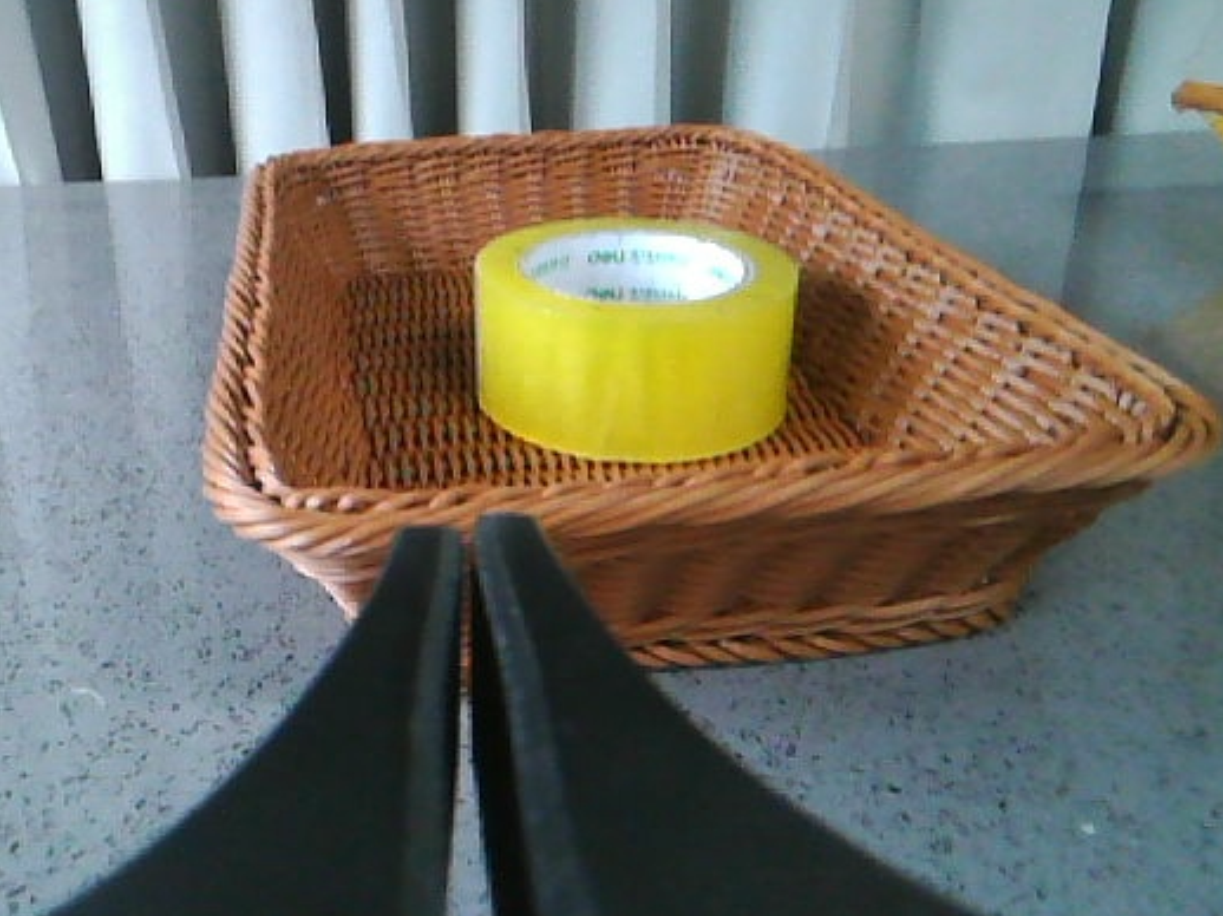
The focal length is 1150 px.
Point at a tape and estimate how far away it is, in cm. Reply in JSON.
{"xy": [631, 334], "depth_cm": 35.8}
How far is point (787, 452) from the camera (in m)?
0.378
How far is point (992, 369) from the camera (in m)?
0.348
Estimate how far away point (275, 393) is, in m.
0.322
